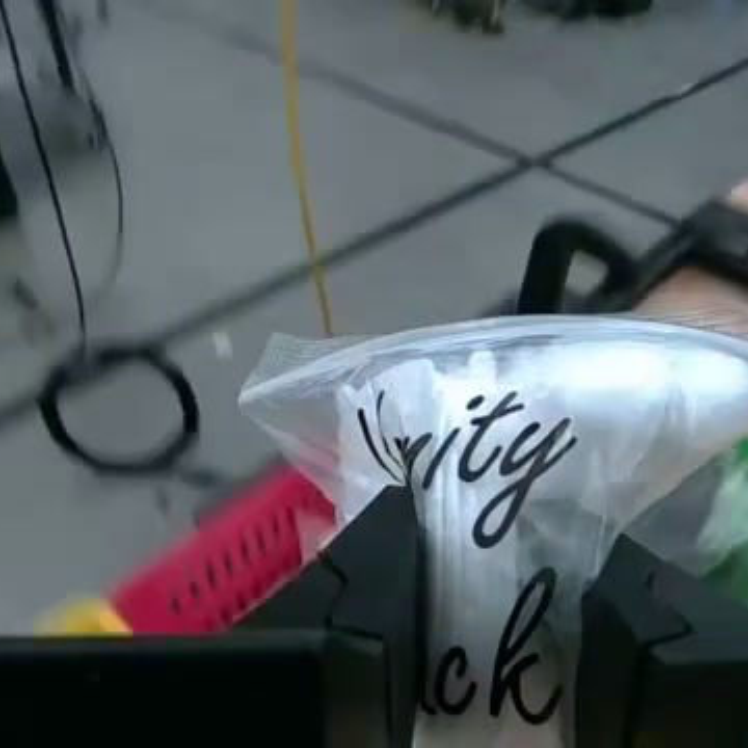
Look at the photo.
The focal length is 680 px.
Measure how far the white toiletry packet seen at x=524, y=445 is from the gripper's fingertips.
About 2.1 centimetres.

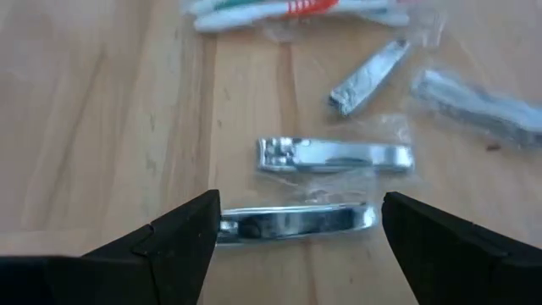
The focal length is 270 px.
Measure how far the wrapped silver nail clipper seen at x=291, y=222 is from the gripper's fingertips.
About 1.0 centimetres.

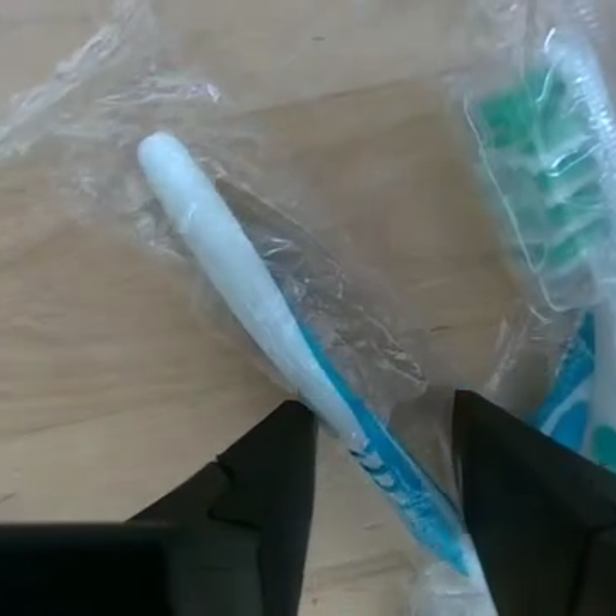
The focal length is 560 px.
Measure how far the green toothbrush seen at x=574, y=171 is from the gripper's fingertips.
About 5.9 centimetres.

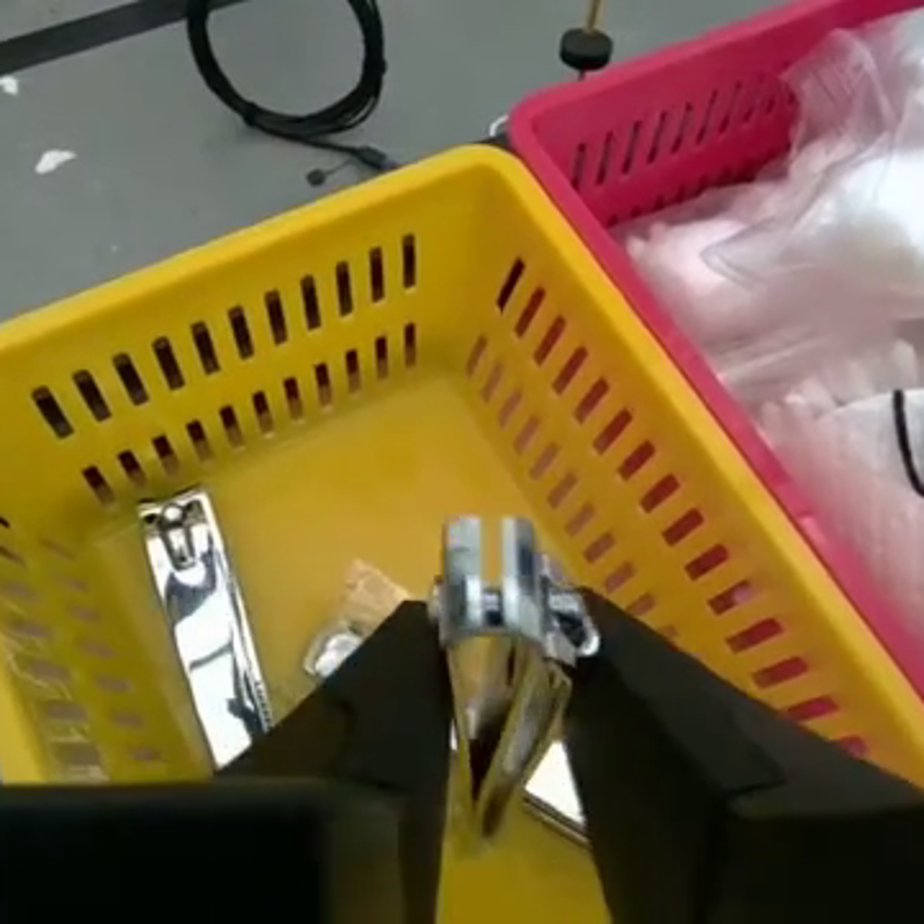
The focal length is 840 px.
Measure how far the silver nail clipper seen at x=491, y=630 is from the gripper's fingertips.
About 2.3 centimetres.

